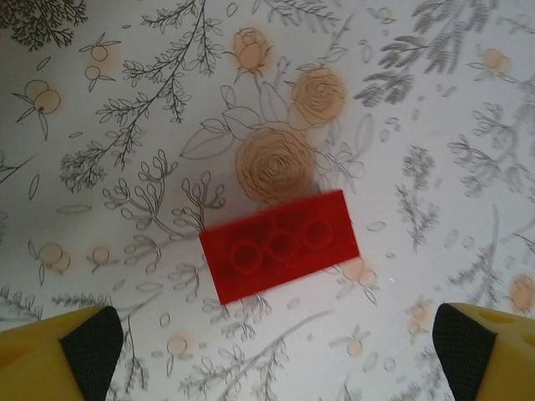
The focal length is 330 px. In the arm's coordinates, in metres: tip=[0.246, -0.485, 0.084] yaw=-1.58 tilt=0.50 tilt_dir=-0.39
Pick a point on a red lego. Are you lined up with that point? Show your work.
Red lego: at (285, 242)
Spot straight below the gripper: (255, 284)
Gap right in the image ≈ 0.013 m
Gap up in the image ≈ 0.017 m
Image right, in the arm's axes = (cos(yaw), sin(yaw)) = (cos(-1.58), sin(-1.58)) = (-0.009, -1.000)
Image up, in the arm's axes = (-sin(yaw), cos(yaw)) = (1.000, -0.009)
Move = gap right × image right + gap up × image up = 0.013 × (-0.009, -1.000) + 0.017 × (1.000, -0.009) = (0.017, -0.013) m
Target = tip + move = (0.246, -0.485) + (0.017, -0.013) = (0.263, -0.498) m
Length of the move = √(0.017² + (-0.013)²) = 0.021 m
Lined up (within 0.02 m)? 0.021 ≥ 0.02, so no
